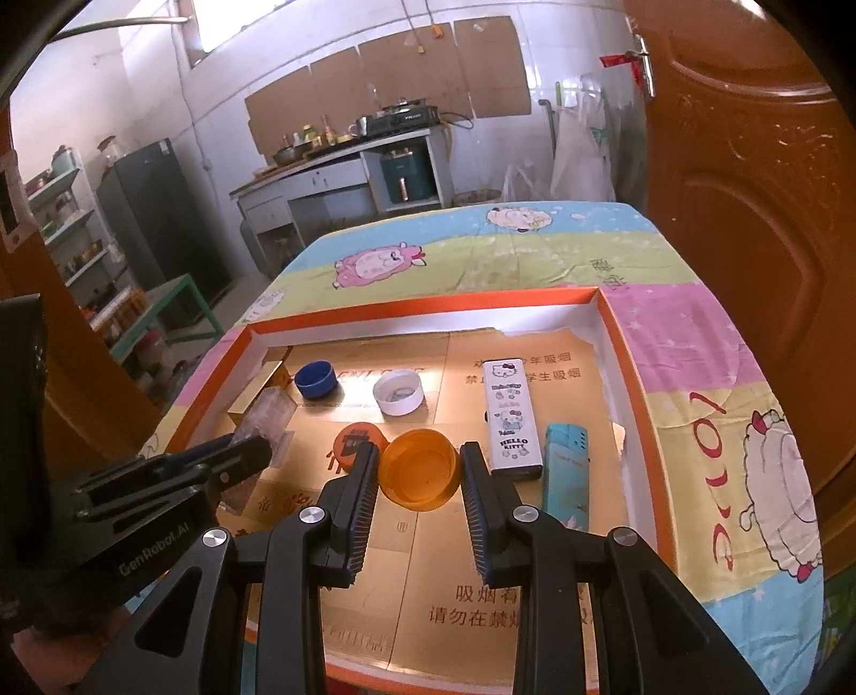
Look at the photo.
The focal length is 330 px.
gripper aperture needed for the white Hello Kitty rectangular case at x=510, y=416 (metres)?
roughly 0.024 metres

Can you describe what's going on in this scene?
A black gripper is holding a small orange cap above a shallow, orange-rimmed tray with several small items in it. The tray sits on a table with a colourful sheep-patterned cover. Behind it is a room with a cooking counter, shelves and a tall dark cabinet or fridge.

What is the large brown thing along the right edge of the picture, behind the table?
A brown door.

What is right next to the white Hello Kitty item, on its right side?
A light blue, lighter-like object lies just to the right of the Hello Kitty item.

Say the depth of the wide shallow orange-rimmed cardboard tray at x=631, y=384. Use metres.
The depth is 0.148 metres.

